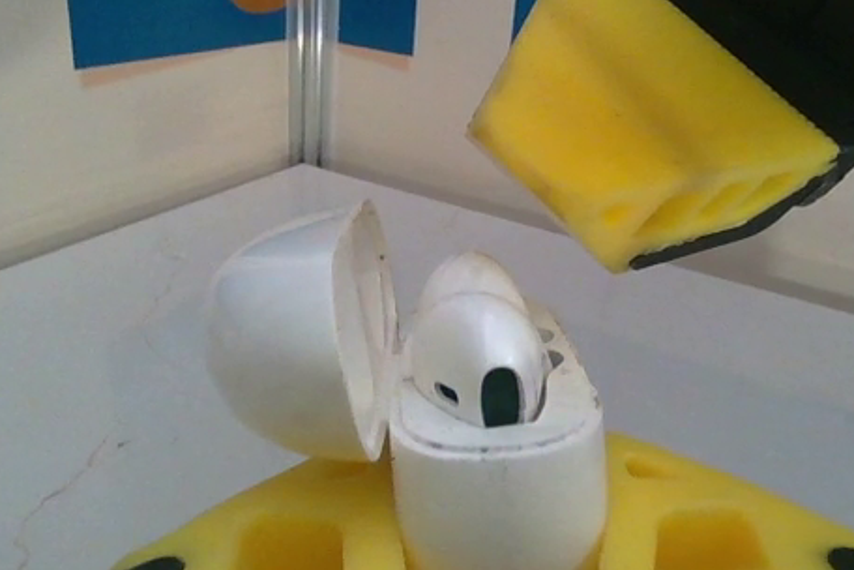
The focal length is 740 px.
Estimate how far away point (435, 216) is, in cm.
70.4
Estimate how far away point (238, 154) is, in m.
0.768
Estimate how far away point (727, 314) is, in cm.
57.1
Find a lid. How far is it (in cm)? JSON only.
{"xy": [302, 306], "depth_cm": 6.1}
